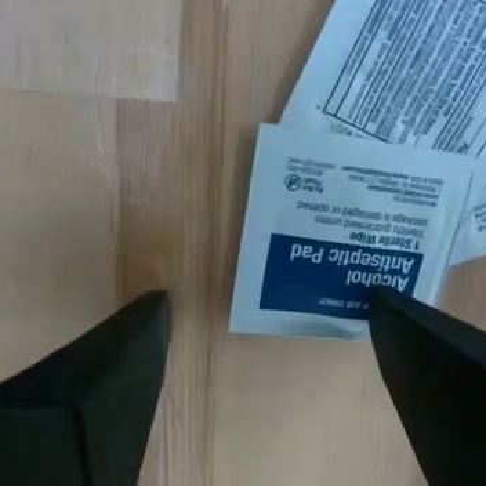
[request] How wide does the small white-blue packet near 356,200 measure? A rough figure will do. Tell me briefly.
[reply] Something like 0.05 meters.
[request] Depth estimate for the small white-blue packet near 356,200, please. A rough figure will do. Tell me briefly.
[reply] Looks like 0.10 meters.
